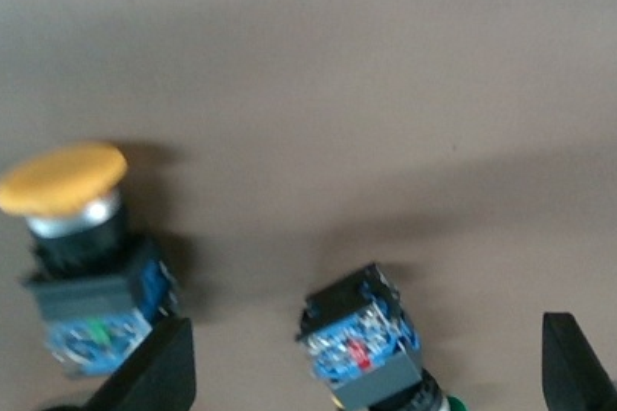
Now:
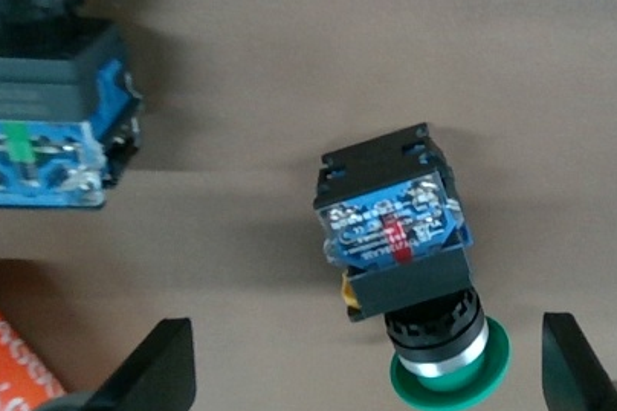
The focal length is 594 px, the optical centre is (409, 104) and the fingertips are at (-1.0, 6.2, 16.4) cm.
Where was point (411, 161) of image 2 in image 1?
[359, 296]
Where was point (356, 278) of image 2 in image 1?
[336, 388]
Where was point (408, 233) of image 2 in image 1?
[365, 350]
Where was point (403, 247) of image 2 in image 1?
[363, 361]
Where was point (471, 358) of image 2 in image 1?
out of view
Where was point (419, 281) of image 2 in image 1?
[382, 382]
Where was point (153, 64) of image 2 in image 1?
[179, 256]
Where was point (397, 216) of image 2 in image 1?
[354, 339]
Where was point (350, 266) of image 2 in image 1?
[331, 379]
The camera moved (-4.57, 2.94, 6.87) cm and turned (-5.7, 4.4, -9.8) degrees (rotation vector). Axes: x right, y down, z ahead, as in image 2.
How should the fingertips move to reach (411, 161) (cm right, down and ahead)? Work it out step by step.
Match in image 1: (359, 296)
Lens distortion: small
Corrected for the turn = (359, 296) rotated by (5.7, -4.4, 9.8) degrees = (288, 220)
Parallax in x = 288 - 411 = -123 px
Pixels from centre = 288 - 409 = -121 px
Depth = (focal length * move right - pixels from centre * move ahead) / parallax = (594 * (-4.57) - (-121) * 6.87) / (-123) = (-2714.58 - (-831.27)) / (-123) = -1883.31 / (-123) = 15.3 cm
Right of the camera = (x - centre x) * depth / focal length = (411 - 409) * 15.3 / 594 = 0.1 cm
Down from the camera = (y - centre y) * depth / focal length = (161 - 104) * 15.3 / 594 = 1.5 cm
Offset = (right, down, depth) - fingertips = (0.1, 1.5, 15.3) - (-1.0, 6.2, 16.4) = (1.1, -4.7, -1.1) cm
Is that point where the fingertips would close? no
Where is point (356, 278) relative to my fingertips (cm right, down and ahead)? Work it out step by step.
Match in image 1: (336, 388)
Lens distortion: small
Corrected for the turn = (336, 388) rotated by (5.7, -4.4, 9.8) degrees = (252, 303)
Parallax in x = 252 - 356 = -104 px
Pixels from centre = 252 - 409 = -157 px
Depth = (focal length * move right - pixels from centre * move ahead) / parallax = (594 * (-4.57) - (-157) * 6.87) / (-104) = (-2714.58 - (-1078.59)) / (-104) = -1635.99 / (-104) = 15.7 cm
Right of the camera = (x - centre x) * depth / focal length = (356 - 409) * 15.7 / 594 = -1.4 cm
Down from the camera = (y - centre y) * depth / focal length = (278 - 104) * 15.7 / 594 = 4.6 cm
Offset = (right, down, depth) - fingertips = (-1.4, 4.6, 15.7) - (-1.0, 6.2, 16.4) = (-0.4, -1.6, -0.7) cm
Is that point where the fingertips would close? maybe
